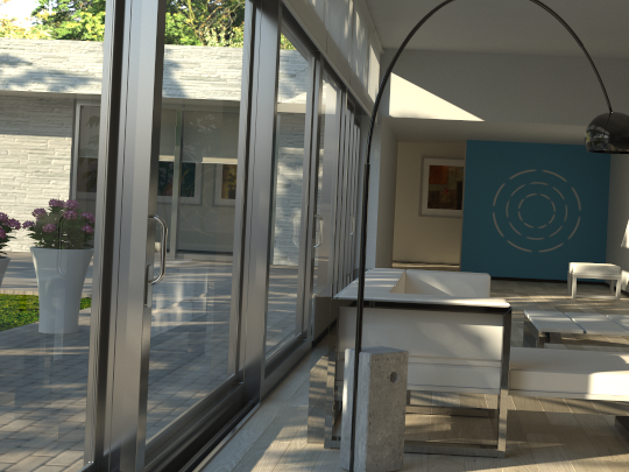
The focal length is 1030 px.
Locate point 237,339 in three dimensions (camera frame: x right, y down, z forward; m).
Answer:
(-0.39, 0.53, 5.35)

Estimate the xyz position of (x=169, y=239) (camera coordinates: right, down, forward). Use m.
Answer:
(-0.54, 0.01, 3.96)

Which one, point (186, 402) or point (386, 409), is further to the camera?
point (186, 402)

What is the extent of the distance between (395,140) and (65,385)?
13727mm

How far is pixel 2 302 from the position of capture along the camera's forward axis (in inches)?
108

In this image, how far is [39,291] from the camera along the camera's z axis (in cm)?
297

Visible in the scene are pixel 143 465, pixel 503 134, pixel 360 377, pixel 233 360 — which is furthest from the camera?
pixel 503 134

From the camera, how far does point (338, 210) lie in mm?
9089

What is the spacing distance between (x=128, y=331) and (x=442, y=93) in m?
9.79

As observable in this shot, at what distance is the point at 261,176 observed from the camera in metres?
5.36

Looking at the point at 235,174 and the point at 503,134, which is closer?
the point at 235,174

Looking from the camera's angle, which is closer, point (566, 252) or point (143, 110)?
point (143, 110)

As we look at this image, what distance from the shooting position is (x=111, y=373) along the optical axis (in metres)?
3.53

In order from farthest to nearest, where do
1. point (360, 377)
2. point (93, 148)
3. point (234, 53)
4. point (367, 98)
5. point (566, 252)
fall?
1. point (566, 252)
2. point (367, 98)
3. point (234, 53)
4. point (360, 377)
5. point (93, 148)

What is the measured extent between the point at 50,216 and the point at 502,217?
13649 mm

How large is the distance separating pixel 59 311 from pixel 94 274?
31 centimetres

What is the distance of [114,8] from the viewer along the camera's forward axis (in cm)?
346

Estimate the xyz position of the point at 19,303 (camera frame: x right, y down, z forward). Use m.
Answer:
(-0.78, 0.18, 2.84)

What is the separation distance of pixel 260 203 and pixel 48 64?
8.17 ft

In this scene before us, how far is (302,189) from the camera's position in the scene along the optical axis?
22.5 ft

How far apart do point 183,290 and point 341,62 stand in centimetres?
446

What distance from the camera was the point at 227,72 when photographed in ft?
15.8

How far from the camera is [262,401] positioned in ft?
17.7
